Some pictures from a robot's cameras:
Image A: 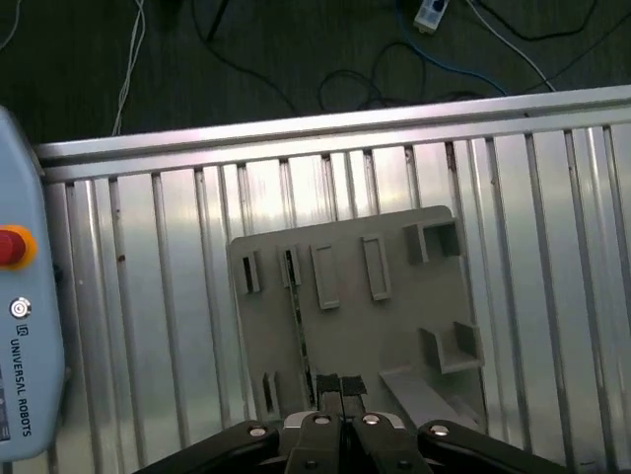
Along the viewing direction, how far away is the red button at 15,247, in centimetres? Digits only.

30.0

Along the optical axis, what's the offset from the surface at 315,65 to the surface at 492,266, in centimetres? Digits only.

-83.0

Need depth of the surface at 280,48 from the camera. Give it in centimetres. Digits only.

119.8

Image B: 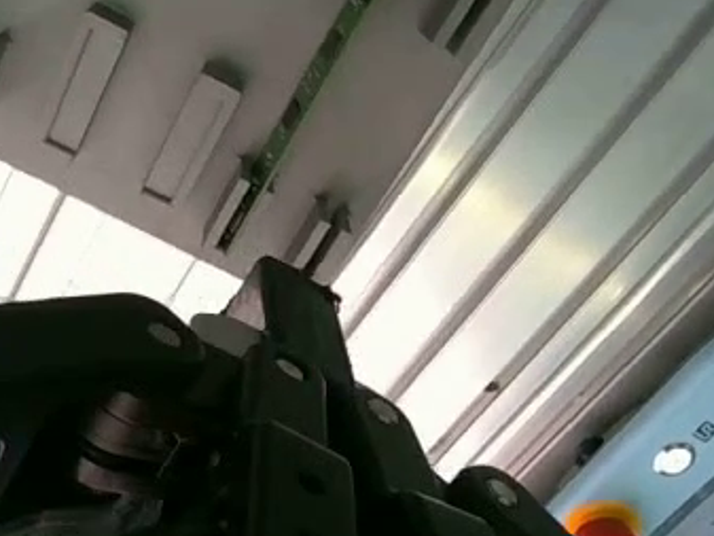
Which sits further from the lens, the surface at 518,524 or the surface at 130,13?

surface at 130,13

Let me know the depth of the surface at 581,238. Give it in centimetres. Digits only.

38.3

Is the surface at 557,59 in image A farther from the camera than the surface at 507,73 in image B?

yes

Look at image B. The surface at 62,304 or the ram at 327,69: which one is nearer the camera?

surface at 62,304

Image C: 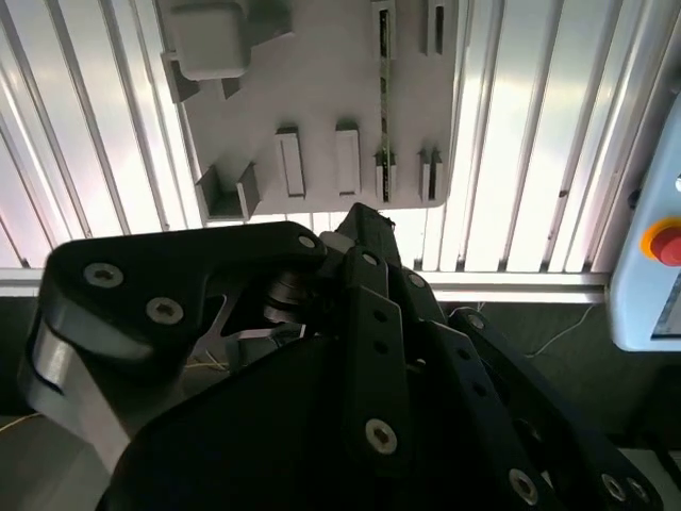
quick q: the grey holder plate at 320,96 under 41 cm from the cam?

yes

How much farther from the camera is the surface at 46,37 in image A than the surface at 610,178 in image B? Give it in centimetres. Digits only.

80.8

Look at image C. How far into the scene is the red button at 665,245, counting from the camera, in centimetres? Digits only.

31.5

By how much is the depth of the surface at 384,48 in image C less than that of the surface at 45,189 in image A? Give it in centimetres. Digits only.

7.4

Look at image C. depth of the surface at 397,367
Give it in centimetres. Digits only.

8.4

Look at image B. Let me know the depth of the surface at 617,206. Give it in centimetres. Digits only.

37.8

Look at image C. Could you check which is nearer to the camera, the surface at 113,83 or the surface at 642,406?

surface at 113,83

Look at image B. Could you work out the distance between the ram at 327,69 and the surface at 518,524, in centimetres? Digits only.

24.0

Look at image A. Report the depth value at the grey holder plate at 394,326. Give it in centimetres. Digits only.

35.7

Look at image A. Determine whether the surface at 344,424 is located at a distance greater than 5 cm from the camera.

yes

